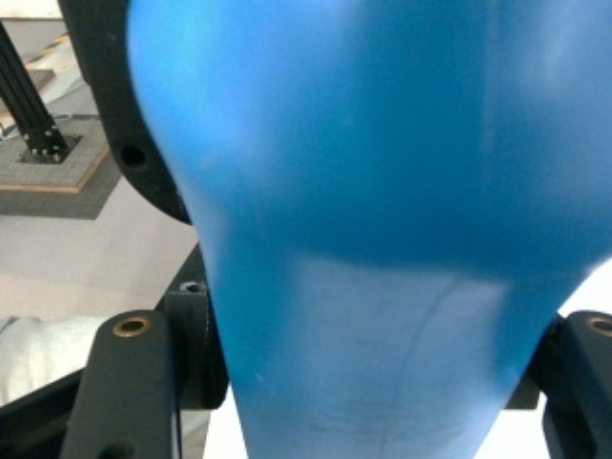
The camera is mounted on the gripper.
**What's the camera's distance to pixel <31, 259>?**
116.5 centimetres

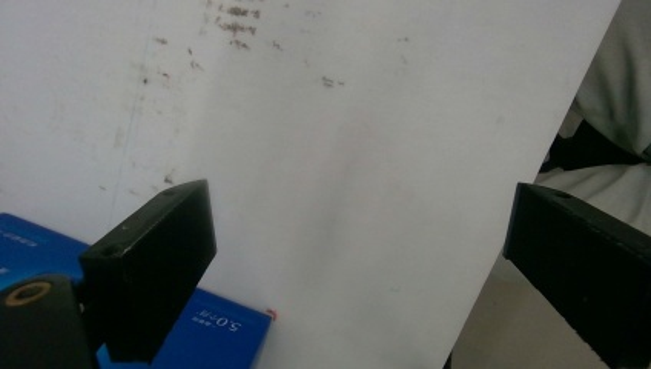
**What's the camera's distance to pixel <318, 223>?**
25.5 centimetres

